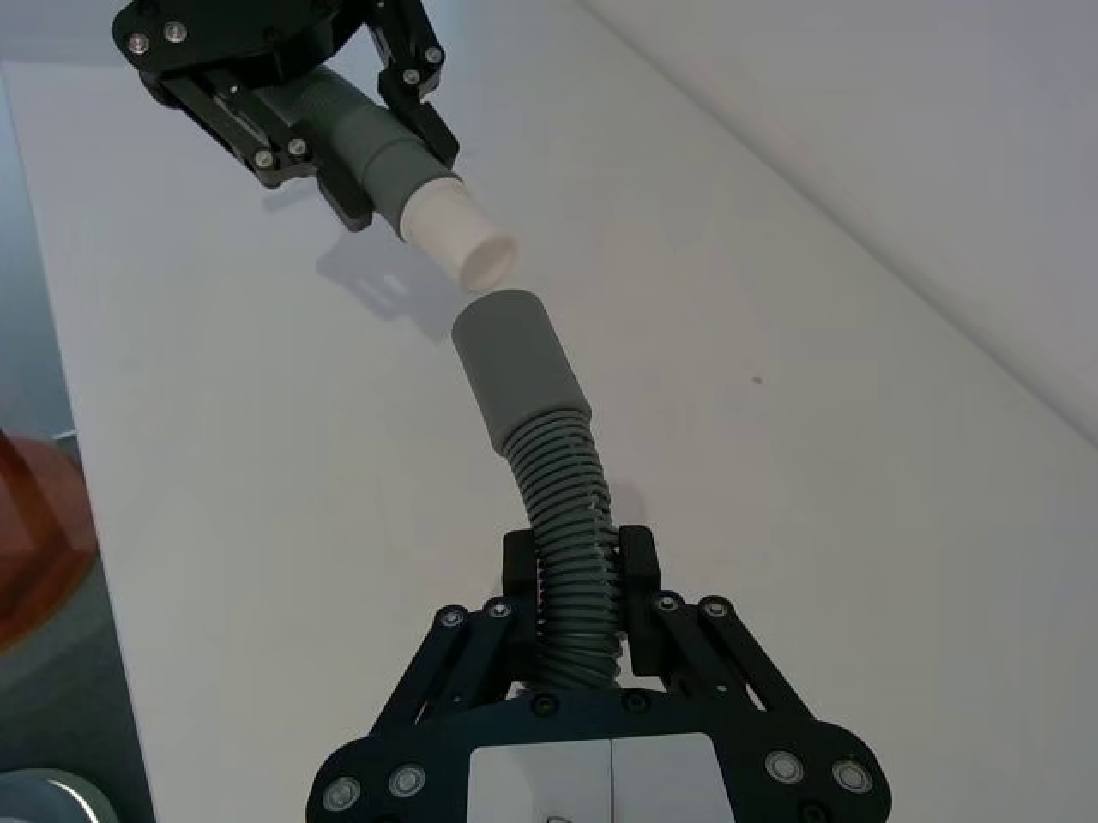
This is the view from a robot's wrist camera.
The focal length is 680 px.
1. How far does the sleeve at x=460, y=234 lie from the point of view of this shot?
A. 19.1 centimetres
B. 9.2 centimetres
A.
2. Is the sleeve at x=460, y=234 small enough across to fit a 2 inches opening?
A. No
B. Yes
B.
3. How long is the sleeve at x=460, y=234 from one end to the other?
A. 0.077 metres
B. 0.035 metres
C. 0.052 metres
B.
